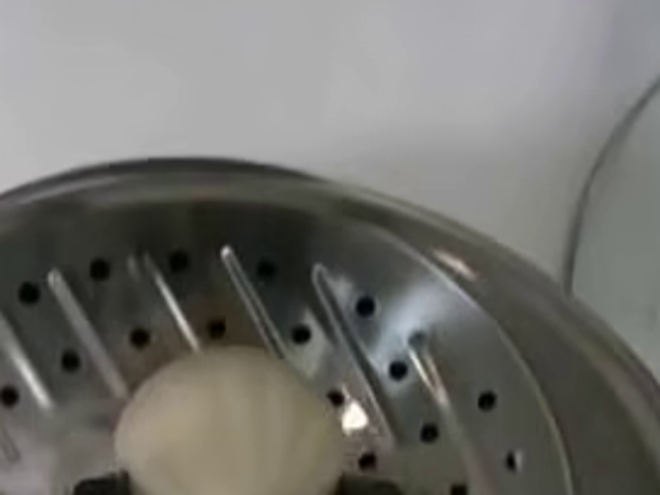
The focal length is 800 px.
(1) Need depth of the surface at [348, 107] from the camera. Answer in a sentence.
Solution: The surface at [348, 107] appears at a camera distance of 39.7 centimeters.
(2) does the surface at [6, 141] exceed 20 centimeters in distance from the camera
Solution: yes
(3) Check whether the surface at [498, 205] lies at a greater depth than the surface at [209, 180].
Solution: yes
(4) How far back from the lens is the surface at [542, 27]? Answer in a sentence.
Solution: In this image, the depth of the surface at [542, 27] is roughly 42.6 centimeters.
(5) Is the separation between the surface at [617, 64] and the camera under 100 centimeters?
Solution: yes
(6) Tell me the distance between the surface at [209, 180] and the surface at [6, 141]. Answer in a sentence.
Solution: The segment joining the surface at [209, 180] and the surface at [6, 141] has a length of 19.7 centimeters.
